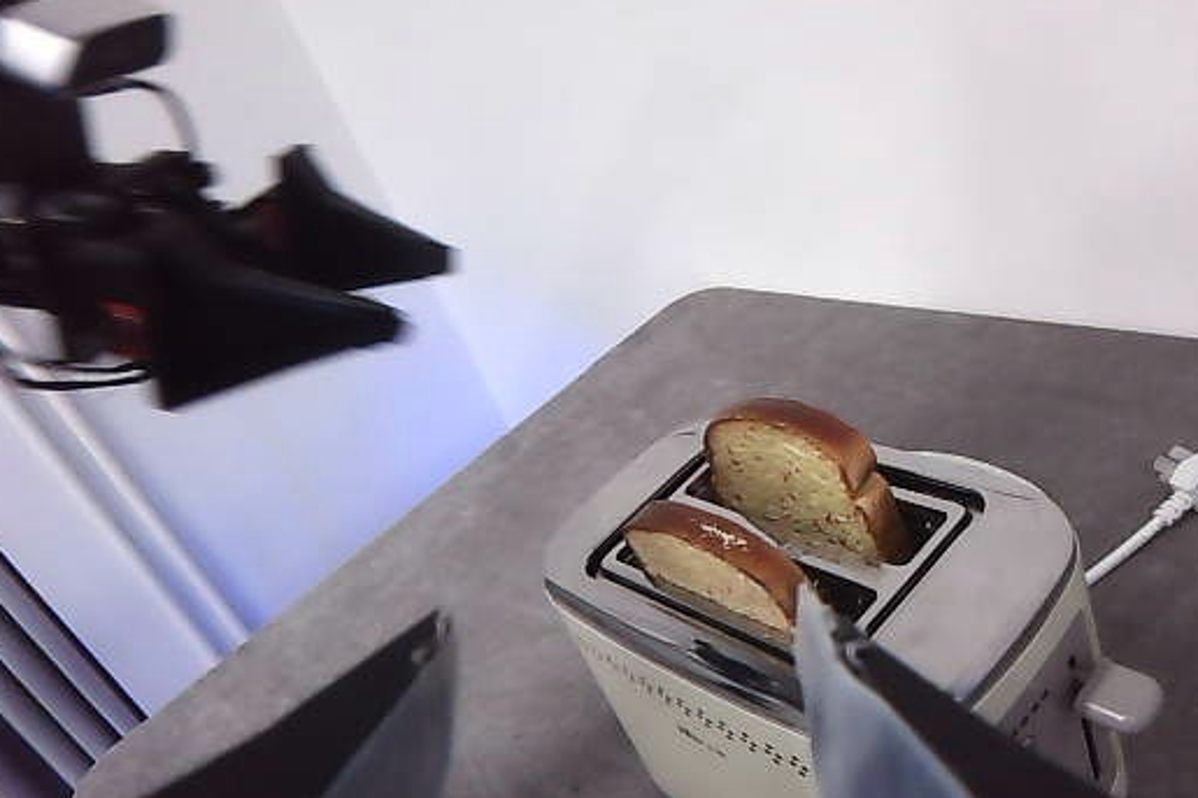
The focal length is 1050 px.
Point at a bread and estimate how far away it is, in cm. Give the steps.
Location: (789, 466)
Endpoints: (714, 421), (911, 544)
Apparent span = √((911 − 714)² + (544 − 421)²) = 232 px
Real span ≈ 11.4 cm
Depth = focal length × real span ÷ apparent span = 1050 × 11.4 ÷ 232 = 51.6 cm
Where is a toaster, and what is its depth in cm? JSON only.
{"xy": [985, 610], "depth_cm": 40.9}
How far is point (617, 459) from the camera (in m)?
0.95
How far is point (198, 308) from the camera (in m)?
0.37
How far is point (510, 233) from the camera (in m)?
1.41
